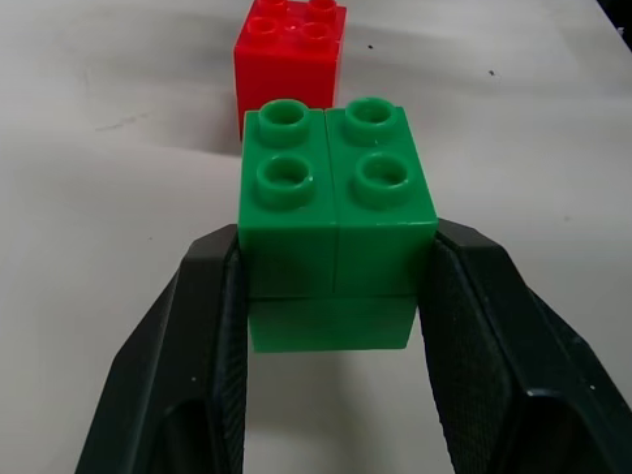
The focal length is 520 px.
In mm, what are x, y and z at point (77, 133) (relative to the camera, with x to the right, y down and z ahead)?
(-76, -33, 157)

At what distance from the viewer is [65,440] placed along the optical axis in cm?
10.1

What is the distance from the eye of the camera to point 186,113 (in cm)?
16.6

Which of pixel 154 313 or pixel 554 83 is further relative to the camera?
pixel 554 83

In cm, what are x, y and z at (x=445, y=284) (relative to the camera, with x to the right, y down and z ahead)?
(2.0, 0.7, 8.2)

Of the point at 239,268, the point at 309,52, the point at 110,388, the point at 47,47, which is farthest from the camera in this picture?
the point at 47,47

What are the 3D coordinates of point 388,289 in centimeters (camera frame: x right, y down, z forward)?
(1.3, 0.9, 9.5)

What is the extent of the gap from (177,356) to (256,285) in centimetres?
3.0

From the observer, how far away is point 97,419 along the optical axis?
6.1 centimetres

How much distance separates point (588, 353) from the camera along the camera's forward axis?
0.218 feet

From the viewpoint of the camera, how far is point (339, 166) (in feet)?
0.30

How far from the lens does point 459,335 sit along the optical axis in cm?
7.6

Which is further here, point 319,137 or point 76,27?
point 76,27

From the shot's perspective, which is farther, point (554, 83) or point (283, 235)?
point (554, 83)

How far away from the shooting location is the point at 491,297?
0.07 metres

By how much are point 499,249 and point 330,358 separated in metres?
0.04

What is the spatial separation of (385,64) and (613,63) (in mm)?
91

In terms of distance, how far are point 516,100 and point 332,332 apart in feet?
0.40

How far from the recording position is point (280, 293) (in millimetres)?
94

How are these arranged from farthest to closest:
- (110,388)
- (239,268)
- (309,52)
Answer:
1. (309,52)
2. (239,268)
3. (110,388)

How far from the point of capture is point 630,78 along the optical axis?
196mm

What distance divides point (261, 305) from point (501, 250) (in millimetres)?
43

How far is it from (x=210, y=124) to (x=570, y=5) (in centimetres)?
17.6
